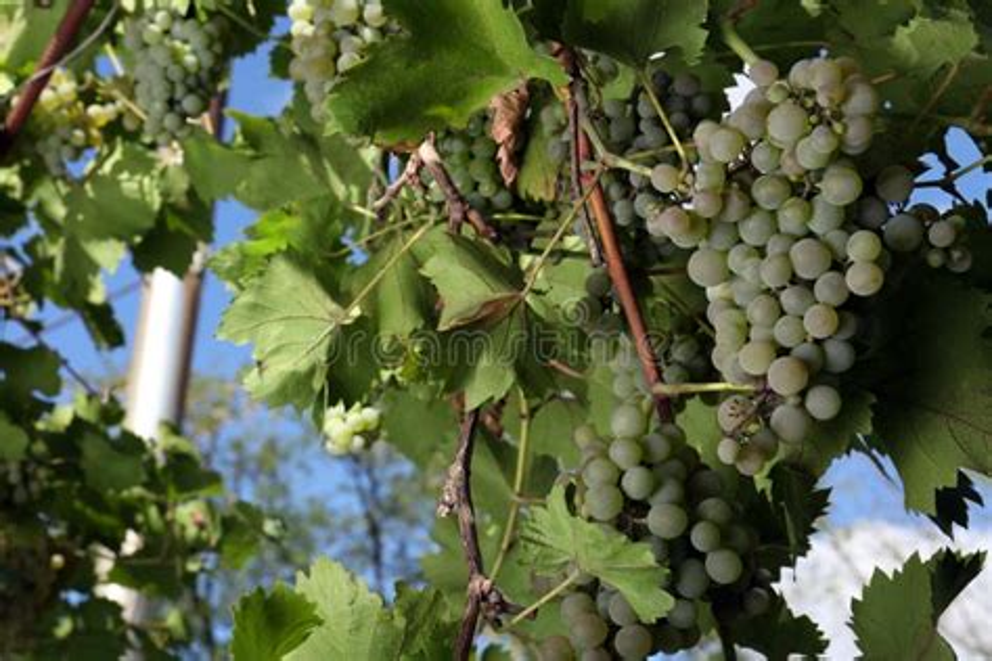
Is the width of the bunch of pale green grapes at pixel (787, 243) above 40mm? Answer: Yes
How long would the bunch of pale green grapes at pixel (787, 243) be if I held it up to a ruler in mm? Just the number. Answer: 148
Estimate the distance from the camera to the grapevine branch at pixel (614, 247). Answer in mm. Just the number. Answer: 826
